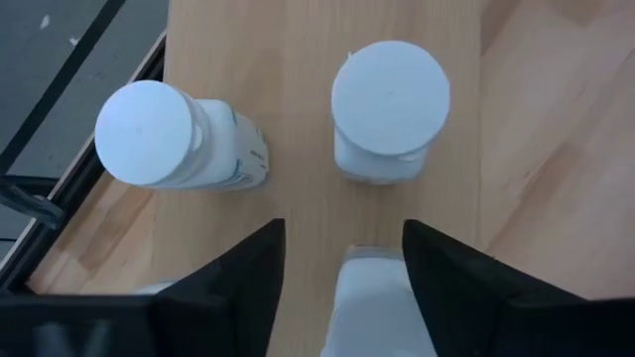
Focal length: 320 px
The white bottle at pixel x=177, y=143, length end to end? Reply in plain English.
The maximum extent of the white bottle at pixel x=177, y=143 is roughly 0.078 m.

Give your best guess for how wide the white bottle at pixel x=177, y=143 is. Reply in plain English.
The white bottle at pixel x=177, y=143 is approximately 0.036 m in width.

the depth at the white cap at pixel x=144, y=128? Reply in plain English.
The camera depth at the white cap at pixel x=144, y=128 is 0.115 m.

